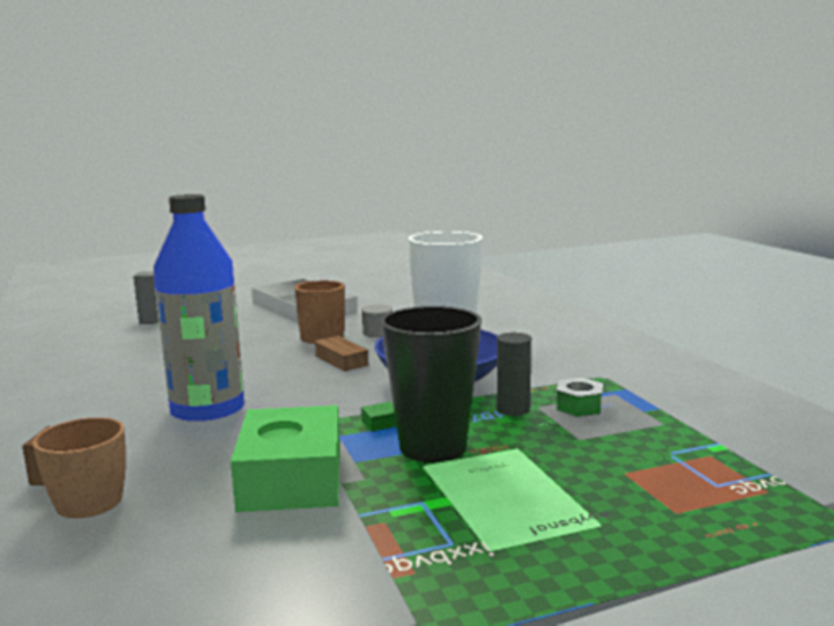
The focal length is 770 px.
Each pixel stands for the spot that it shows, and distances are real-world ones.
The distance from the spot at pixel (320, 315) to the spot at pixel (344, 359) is 10 cm.
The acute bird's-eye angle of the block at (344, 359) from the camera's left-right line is 54 degrees.
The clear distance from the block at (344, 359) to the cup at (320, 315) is 3 cm.
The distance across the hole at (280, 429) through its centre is 3 cm.
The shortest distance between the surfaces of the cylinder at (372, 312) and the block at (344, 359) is 6 cm.
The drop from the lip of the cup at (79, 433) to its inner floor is 5 cm.
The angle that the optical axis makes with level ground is 16 degrees.
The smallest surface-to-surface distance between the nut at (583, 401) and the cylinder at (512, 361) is 2 cm.
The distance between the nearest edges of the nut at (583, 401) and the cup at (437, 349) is 10 cm.
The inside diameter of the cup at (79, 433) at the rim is 5 cm.
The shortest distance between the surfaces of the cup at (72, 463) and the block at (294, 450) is 8 cm.
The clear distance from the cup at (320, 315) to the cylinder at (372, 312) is 2 cm.
